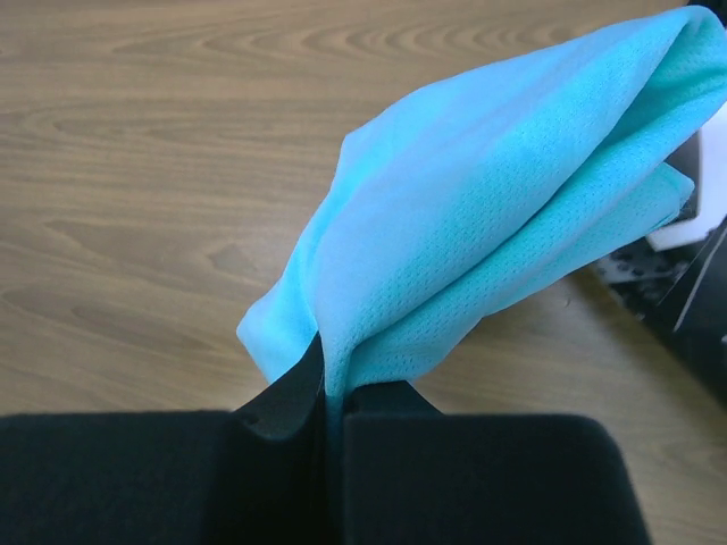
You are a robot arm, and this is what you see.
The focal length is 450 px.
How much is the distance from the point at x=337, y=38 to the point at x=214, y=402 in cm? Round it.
29 cm

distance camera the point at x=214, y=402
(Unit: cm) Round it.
35 cm

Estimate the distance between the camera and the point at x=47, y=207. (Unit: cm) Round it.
42 cm

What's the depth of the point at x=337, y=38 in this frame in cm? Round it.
32 cm

